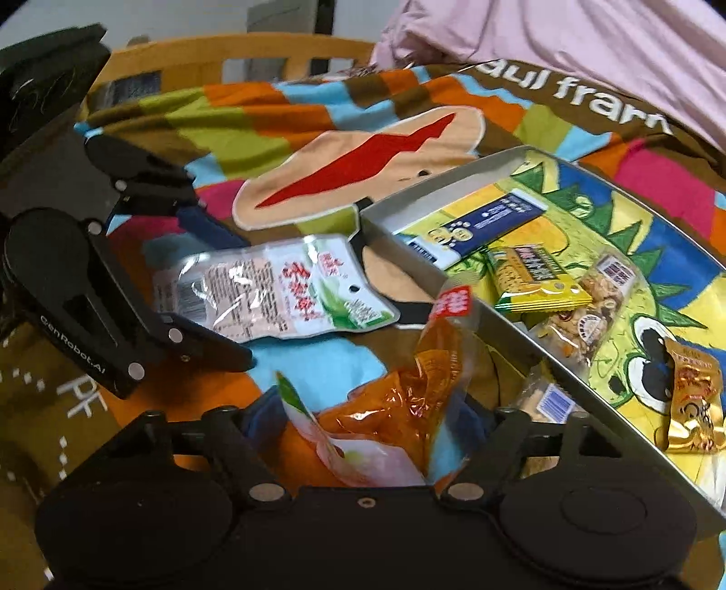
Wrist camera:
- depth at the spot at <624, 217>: 0.273 meters.
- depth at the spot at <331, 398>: 0.159 meters.
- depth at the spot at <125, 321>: 0.113 meters.
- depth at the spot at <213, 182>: 0.299 meters.
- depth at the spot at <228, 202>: 0.269 meters.
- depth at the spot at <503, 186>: 0.333 meters.
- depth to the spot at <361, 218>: 0.263 meters.
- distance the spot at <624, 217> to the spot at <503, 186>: 0.142 meters.
